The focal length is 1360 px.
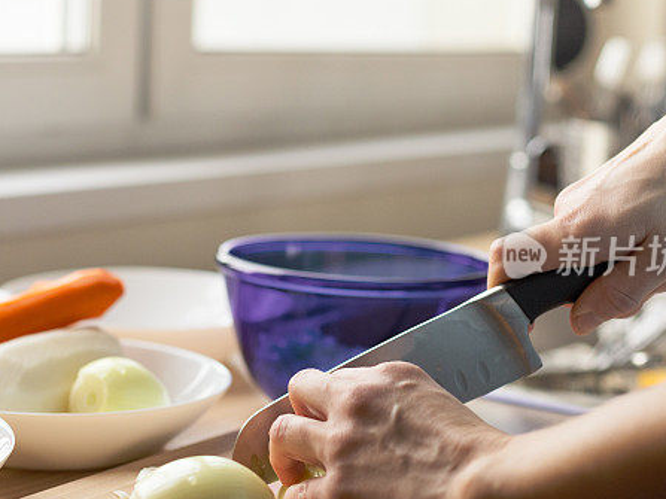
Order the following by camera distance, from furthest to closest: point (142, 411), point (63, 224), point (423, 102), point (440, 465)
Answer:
point (423, 102) > point (63, 224) > point (142, 411) > point (440, 465)

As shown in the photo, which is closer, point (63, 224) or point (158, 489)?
point (158, 489)

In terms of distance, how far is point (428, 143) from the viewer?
2082 millimetres

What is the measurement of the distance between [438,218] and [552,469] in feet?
4.84

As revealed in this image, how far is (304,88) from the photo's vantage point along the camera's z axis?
197cm

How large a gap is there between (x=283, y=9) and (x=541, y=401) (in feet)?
3.44

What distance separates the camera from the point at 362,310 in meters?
0.99

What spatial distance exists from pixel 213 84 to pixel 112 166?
0.24 metres

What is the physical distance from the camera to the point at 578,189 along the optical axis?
2.96ft

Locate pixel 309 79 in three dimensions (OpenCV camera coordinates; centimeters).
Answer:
(-3, -25, 198)

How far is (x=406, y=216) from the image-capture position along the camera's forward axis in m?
1.98

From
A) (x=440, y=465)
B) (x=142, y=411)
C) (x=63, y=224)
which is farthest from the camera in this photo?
(x=63, y=224)

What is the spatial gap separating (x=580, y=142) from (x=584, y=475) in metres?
1.50

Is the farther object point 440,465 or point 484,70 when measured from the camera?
point 484,70

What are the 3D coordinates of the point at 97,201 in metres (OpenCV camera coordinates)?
(-0.25, -0.05, 1.45)

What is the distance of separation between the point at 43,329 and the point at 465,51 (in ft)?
4.77

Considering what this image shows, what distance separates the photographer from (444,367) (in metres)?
0.82

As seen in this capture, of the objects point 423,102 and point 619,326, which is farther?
point 423,102

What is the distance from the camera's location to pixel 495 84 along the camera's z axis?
7.86 feet

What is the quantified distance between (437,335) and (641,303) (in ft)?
0.54

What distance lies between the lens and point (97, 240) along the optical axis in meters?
1.49

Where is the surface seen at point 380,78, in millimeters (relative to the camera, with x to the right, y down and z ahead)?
(73, -266, 2121)

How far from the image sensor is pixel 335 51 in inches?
79.2
